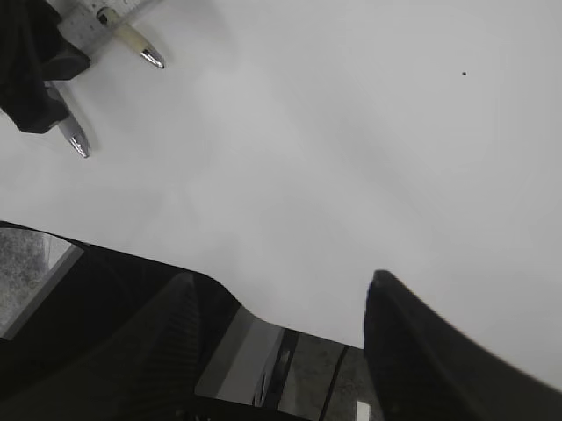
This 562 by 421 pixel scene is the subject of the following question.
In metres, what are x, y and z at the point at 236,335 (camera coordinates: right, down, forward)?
(-0.082, 0.252, 0.769)

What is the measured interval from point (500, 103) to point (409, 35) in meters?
0.075

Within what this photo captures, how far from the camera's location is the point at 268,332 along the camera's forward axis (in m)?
0.868

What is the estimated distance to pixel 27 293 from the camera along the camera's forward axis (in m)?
1.273

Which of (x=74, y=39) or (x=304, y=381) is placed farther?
(x=304, y=381)

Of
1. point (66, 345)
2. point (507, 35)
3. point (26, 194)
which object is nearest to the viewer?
point (507, 35)

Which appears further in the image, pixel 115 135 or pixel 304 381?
pixel 304 381

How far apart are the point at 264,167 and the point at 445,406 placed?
0.825 ft

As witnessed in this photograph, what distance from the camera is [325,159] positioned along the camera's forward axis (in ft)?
1.000

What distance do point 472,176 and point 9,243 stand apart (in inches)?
52.20

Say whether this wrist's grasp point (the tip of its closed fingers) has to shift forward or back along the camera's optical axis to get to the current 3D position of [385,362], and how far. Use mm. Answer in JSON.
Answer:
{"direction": "back", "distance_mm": 20}

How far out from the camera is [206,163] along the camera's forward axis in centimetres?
31.5

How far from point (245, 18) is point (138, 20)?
7.6 cm

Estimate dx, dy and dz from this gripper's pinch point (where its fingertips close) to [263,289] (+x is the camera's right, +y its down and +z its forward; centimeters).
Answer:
(-1.3, 4.7, 20.5)

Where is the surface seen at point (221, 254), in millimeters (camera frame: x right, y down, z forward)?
(-46, 46, 325)

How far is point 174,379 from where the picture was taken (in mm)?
96

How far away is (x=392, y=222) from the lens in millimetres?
307

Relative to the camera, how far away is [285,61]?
0.976ft

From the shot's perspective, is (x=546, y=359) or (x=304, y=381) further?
(x=304, y=381)

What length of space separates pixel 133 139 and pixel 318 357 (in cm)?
99.2

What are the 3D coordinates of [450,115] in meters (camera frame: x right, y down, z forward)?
(0.113, -0.053, 0.291)

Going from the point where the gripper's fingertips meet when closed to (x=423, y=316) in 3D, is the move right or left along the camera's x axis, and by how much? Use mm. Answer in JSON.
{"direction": "right", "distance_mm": 31}

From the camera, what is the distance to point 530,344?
310 mm

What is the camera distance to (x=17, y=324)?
598 millimetres

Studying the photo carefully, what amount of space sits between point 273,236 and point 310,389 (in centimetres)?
100.5

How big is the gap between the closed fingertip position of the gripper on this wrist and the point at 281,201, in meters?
0.193

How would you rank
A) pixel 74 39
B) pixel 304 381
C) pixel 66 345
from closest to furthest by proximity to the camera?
pixel 74 39 → pixel 66 345 → pixel 304 381
